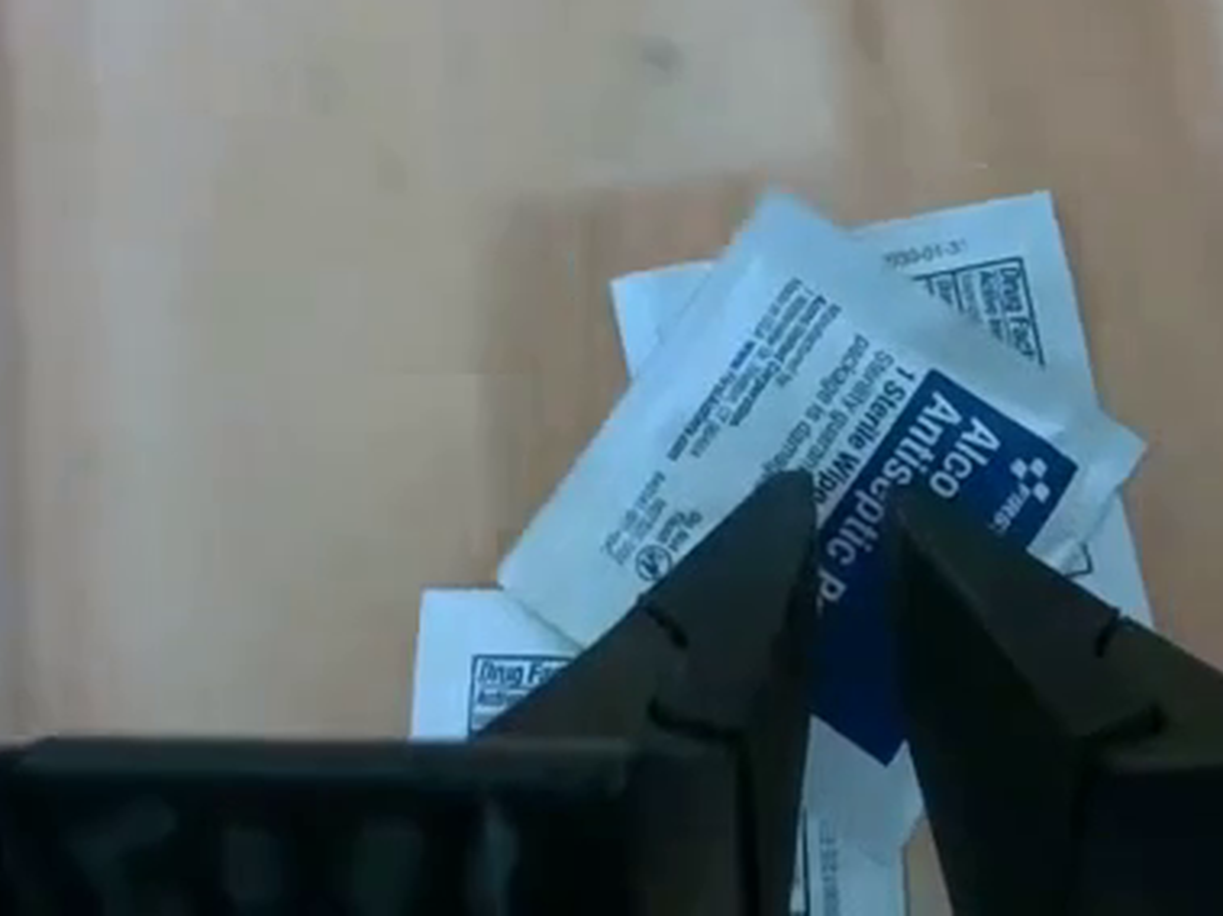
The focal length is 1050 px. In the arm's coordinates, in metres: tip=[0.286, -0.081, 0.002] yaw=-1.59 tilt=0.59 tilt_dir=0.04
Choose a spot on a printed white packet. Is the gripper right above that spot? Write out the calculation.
Printed white packet: at (818, 372)
Spot straight below the gripper: (835, 526)
Gap right in the image ~ -0.001 m
Gap up in the image ~ 0.016 m
Image right, in the arm's axes = (cos(yaw), sin(yaw)) = (cos(-1.59), sin(-1.59)) = (-0.019, -1.000)
Image up, in the arm's axes = (-sin(yaw), cos(yaw)) = (1.000, -0.019)
Move = gap right * image right + gap up * image up = -0.001 * (-0.019, -1.000) + 0.016 * (1.000, -0.019) = (0.016, 0.001) m
New position = tip + move = (0.286, -0.081) + (0.016, 0.001) = (0.302, -0.080) m
Distance to move = sqrt(0.016**2 + 0.001**2) = 0.016 m
Lined up (within 0.02 m)? 0.016 < 0.02, so yes
